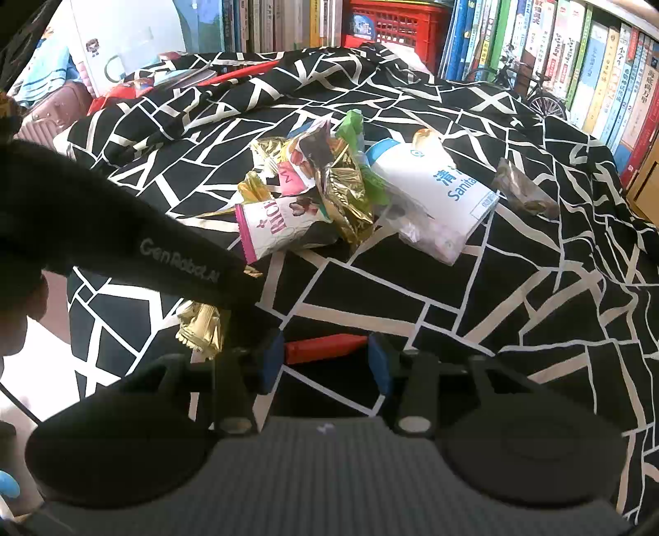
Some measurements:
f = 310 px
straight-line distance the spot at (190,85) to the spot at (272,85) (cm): 11.7
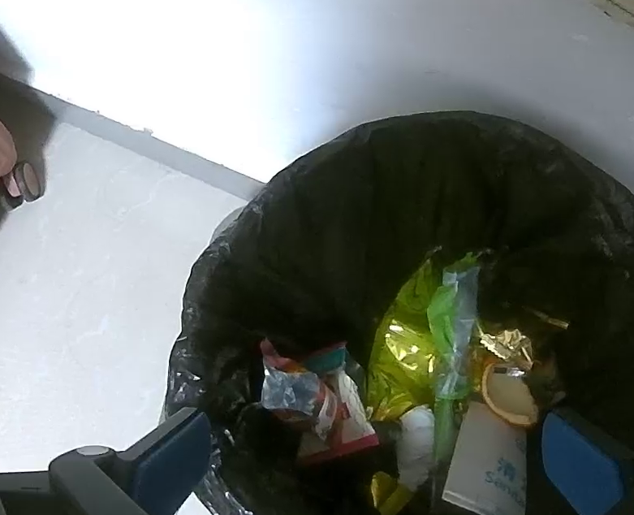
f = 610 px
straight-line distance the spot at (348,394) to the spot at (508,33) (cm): 24.3
